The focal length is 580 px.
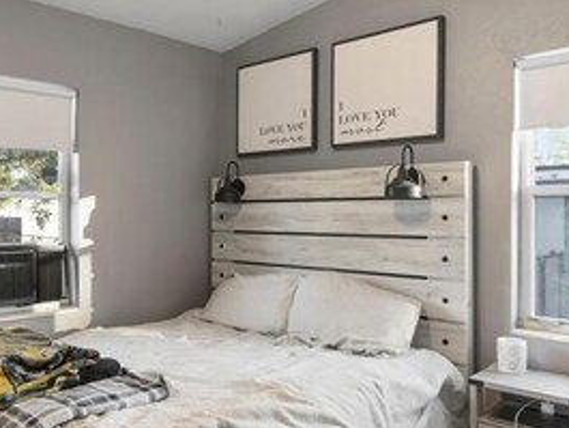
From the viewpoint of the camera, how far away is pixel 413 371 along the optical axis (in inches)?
105

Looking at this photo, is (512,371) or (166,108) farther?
(166,108)

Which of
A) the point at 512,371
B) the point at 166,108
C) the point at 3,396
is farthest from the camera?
the point at 166,108

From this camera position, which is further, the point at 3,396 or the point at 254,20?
the point at 254,20

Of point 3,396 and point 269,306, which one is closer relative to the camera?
point 3,396

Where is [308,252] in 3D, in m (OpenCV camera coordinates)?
(0.10, 0.23, 3.48)

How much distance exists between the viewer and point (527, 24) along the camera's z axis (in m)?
2.98

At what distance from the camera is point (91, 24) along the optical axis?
3178mm

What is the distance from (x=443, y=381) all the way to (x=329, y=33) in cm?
200

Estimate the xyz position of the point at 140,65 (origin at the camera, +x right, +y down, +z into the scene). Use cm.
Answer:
(-91, -92, 347)

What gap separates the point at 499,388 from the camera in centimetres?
269

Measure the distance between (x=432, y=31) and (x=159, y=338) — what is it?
6.85 feet

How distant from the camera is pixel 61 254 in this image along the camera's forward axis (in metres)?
3.02

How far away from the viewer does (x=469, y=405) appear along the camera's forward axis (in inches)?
113

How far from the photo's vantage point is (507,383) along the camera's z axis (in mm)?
2676

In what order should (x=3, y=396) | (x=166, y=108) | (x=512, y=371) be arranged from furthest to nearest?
(x=166, y=108) > (x=512, y=371) > (x=3, y=396)

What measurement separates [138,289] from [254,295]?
0.72 metres

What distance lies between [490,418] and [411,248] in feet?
2.79

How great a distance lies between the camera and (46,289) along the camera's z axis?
293 cm

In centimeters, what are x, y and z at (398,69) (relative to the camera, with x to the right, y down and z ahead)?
(55, -77, 330)

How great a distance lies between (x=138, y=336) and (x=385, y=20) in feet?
7.09

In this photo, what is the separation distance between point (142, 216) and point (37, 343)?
1299 millimetres

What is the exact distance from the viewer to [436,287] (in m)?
3.08
